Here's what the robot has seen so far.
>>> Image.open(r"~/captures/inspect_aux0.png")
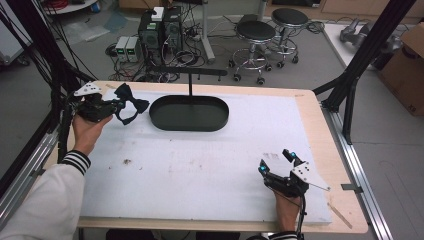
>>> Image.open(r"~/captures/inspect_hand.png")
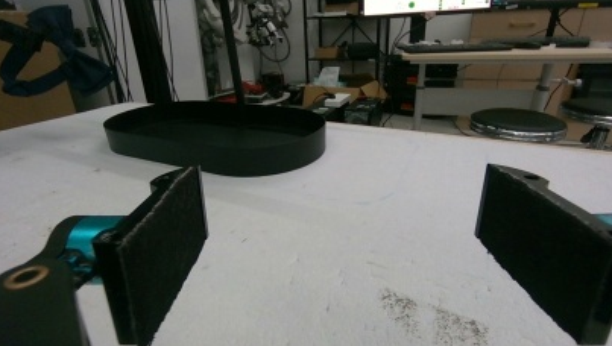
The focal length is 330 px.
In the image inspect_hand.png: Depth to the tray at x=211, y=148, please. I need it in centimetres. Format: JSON {"answer_cm": 31.7}
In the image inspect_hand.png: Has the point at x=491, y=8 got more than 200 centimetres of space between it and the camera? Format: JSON {"answer": false}
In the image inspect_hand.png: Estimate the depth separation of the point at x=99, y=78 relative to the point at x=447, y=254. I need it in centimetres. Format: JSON {"answer_cm": 23.8}
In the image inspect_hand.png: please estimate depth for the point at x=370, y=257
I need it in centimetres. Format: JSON {"answer_cm": 20.5}
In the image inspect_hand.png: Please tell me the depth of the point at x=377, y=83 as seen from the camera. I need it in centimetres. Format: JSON {"answer_cm": 275.6}
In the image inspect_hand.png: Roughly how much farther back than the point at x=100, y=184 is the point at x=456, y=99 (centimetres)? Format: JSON {"answer_cm": 144.0}
